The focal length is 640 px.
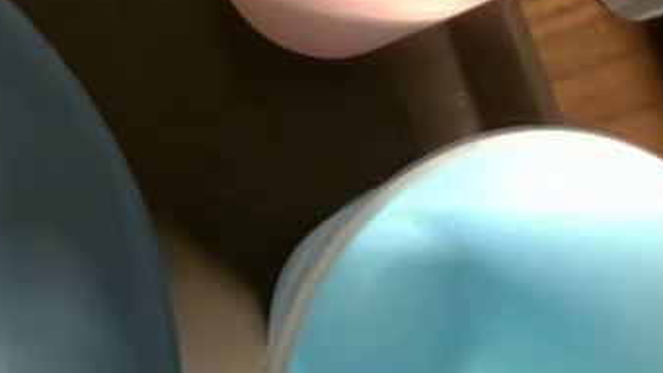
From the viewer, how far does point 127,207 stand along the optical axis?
10.9 centimetres

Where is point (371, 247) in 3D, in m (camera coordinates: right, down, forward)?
(0.009, 0.014, 0.151)

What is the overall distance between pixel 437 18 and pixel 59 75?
7.0cm

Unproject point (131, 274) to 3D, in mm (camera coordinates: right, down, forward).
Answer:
(-38, 17, 117)

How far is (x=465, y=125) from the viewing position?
17.7cm

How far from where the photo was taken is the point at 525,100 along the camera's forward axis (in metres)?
0.180

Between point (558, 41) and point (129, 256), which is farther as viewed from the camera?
point (558, 41)

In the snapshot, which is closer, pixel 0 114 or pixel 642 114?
pixel 0 114

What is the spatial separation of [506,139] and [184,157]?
92 mm

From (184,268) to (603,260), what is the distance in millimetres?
96

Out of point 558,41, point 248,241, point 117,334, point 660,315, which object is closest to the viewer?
point 660,315

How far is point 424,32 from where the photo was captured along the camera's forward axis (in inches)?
6.92

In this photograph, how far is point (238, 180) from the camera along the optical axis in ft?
0.535

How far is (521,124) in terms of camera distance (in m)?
0.179

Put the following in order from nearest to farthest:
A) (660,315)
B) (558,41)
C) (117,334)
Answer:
1. (660,315)
2. (117,334)
3. (558,41)

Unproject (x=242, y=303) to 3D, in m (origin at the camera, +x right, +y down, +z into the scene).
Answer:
(-0.023, 0.030, 0.161)

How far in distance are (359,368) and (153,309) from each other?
0.057 meters

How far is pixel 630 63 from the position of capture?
0.629ft

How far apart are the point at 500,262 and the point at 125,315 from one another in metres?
0.080

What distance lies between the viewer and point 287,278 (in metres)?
0.159

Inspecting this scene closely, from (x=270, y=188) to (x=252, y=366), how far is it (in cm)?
4.6

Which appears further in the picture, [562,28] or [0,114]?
[562,28]

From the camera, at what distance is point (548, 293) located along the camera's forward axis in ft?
0.426
